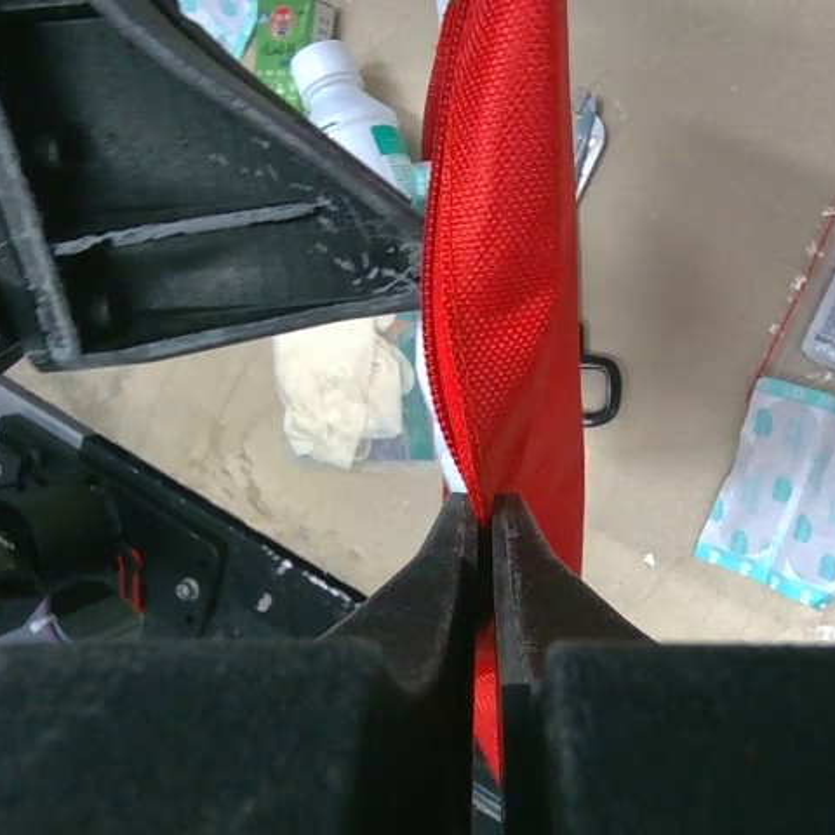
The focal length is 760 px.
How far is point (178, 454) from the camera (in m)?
0.458
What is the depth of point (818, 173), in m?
0.294
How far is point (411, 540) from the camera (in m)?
0.400
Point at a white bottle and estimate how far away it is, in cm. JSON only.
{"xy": [348, 113], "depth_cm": 32.7}
